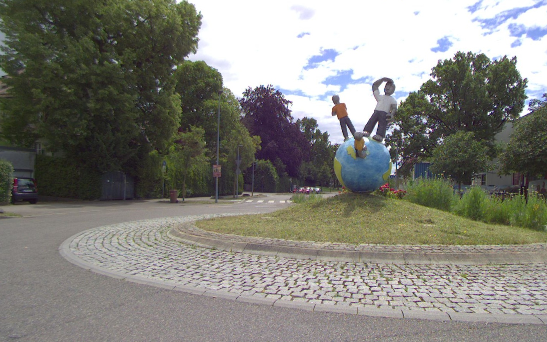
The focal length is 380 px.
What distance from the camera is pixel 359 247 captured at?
22.5 ft

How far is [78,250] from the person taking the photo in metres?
7.52

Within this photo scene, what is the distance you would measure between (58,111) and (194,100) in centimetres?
2258

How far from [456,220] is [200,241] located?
21.5 ft

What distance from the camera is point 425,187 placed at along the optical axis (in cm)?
1311

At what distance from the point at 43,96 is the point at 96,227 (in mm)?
15858

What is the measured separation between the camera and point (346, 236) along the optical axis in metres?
7.57

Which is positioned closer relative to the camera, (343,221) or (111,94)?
(343,221)

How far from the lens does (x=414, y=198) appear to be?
520 inches

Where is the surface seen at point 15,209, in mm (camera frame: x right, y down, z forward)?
(-11545, 1678, 17356)

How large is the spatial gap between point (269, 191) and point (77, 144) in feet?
135

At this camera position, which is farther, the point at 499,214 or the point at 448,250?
the point at 499,214

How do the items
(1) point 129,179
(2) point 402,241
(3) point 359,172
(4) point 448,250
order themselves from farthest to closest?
1. (1) point 129,179
2. (3) point 359,172
3. (2) point 402,241
4. (4) point 448,250

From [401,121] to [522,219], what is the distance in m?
37.0

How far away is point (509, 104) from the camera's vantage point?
41.1 metres

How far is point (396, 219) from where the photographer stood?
9.42 m

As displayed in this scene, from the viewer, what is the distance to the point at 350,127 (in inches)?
493

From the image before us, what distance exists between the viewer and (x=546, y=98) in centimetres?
2447

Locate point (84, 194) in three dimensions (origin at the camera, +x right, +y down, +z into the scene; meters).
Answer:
(-12.46, 1.49, 25.58)

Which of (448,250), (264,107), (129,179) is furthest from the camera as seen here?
(264,107)

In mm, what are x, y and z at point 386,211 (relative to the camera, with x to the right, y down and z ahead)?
(2996, 1030, 9965)

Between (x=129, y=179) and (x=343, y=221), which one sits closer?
(x=343, y=221)

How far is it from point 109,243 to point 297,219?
4451mm
